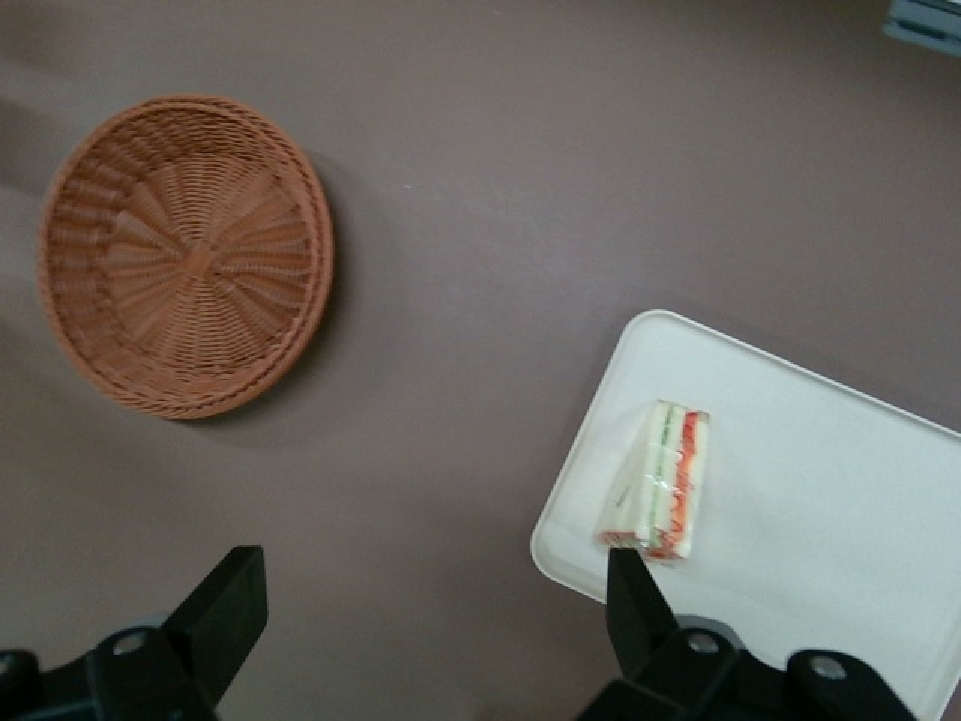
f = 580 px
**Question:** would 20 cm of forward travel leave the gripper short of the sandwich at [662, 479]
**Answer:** yep

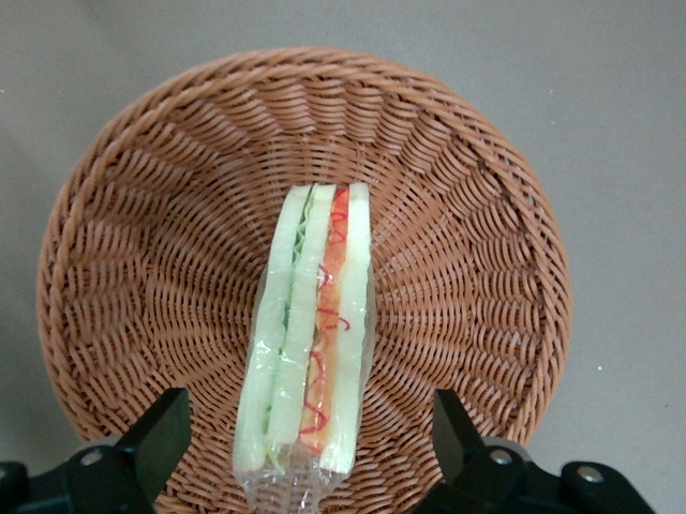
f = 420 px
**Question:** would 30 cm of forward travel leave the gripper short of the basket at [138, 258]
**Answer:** nope

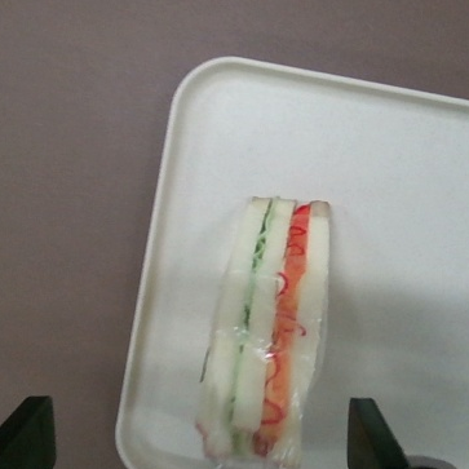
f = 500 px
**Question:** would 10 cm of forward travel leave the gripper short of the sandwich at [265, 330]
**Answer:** nope

